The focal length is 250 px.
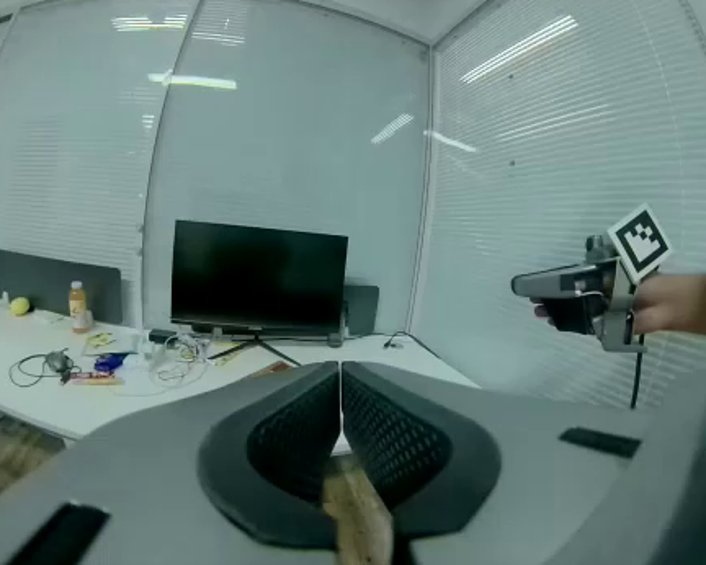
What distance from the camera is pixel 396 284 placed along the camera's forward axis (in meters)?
1.243

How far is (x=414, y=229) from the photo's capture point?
122.4 cm

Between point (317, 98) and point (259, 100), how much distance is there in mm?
267

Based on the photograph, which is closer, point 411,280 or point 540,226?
point 540,226

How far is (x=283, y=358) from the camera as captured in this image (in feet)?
2.898

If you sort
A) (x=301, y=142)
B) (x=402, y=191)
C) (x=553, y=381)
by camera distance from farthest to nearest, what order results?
(x=402, y=191) → (x=301, y=142) → (x=553, y=381)

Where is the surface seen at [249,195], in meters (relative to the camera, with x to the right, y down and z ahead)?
(-0.423, -0.347, 0.907)

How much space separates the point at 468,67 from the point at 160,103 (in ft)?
4.649

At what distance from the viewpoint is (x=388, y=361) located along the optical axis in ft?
3.175

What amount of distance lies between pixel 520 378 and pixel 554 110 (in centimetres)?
90.0

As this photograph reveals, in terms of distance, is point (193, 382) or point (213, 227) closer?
point (193, 382)

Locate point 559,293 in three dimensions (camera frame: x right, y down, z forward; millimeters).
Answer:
(245, 21, 249)

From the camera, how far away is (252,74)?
0.787m

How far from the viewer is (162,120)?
2.307 ft

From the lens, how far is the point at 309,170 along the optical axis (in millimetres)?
975

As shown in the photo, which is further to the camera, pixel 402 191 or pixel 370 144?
pixel 402 191

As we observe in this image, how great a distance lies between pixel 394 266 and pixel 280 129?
83.4cm

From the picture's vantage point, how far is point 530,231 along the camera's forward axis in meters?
0.715

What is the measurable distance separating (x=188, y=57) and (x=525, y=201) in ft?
4.855

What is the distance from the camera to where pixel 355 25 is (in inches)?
34.74

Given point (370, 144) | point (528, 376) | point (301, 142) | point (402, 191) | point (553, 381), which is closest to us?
point (553, 381)

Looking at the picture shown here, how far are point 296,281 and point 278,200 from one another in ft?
1.203

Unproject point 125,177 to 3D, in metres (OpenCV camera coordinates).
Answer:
(-0.902, -0.382, 0.694)
